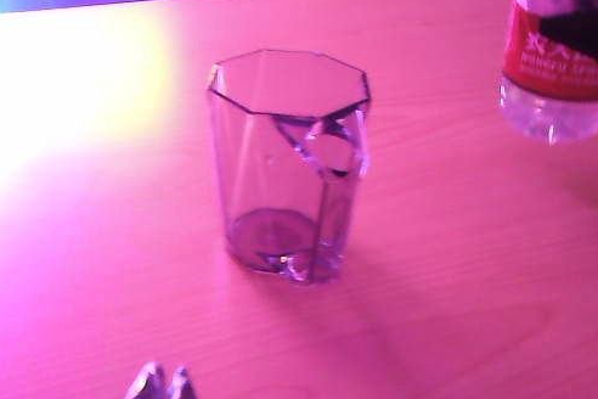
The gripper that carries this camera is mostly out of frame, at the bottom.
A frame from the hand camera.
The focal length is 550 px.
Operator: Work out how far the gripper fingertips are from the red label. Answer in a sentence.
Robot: The red label is 33.9 cm away.
